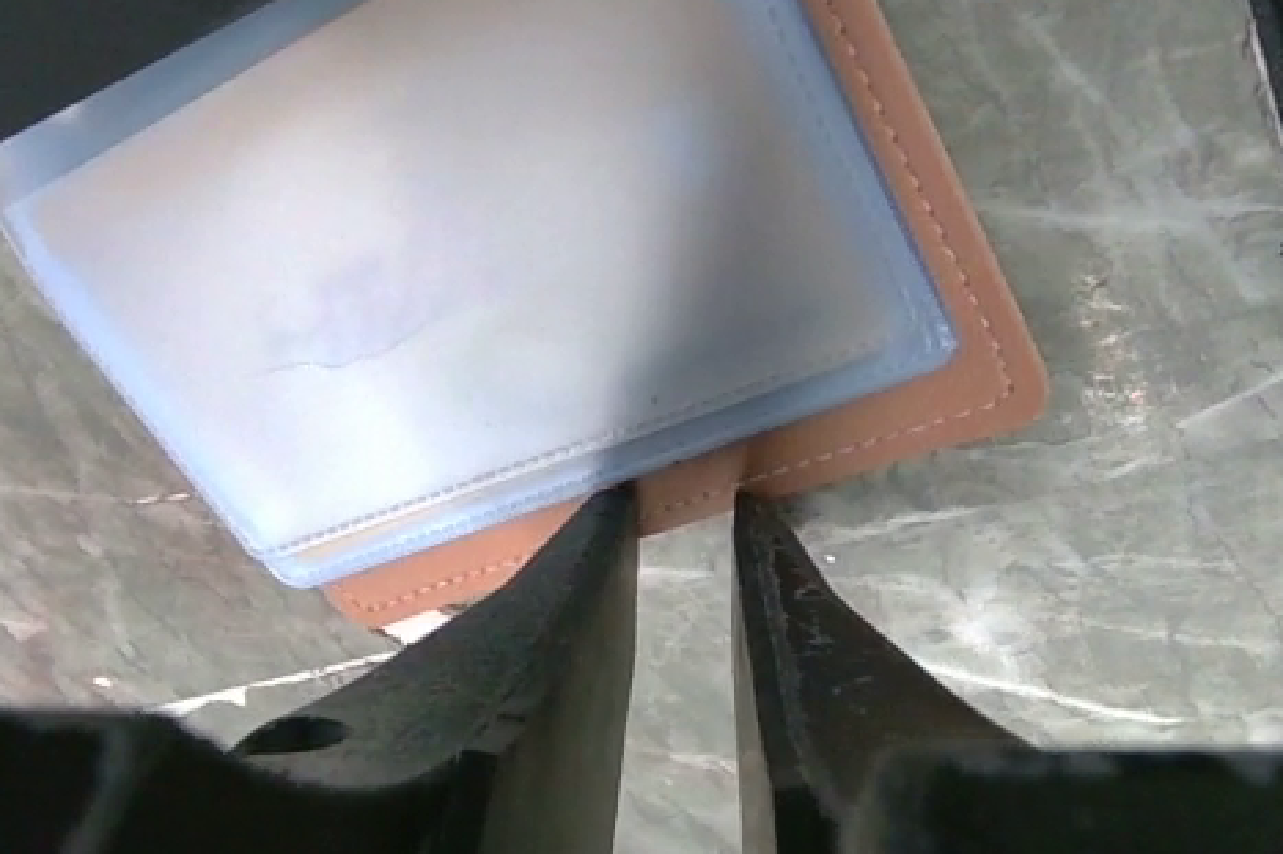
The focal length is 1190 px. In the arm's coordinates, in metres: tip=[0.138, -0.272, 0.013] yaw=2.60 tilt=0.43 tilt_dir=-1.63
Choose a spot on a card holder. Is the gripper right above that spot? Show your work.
Card holder: at (465, 245)
Going straight down, the gripper lands at: (687, 511)
Gap right in the image ≈ -0.023 m
Gap up in the image ≈ 0.038 m
Image right, in the arm's axes = (cos(yaw), sin(yaw)) = (cos(2.60), sin(2.60)) = (-0.857, 0.516)
Image up, in the arm's axes = (-sin(yaw), cos(yaw)) = (-0.516, -0.857)
Move = gap right × image right + gap up × image up = -0.023 × (-0.857, 0.516) + 0.038 × (-0.516, -0.857) = (0.000, -0.044) m
Target = tip + move = (0.138, -0.272) + (0.000, -0.044) = (0.138, -0.316) m
Distance to move = √(0.000² + (-0.044)²) = 0.044 m
Lined up (within 0.02 m)? 0.044 ≥ 0.02, so no
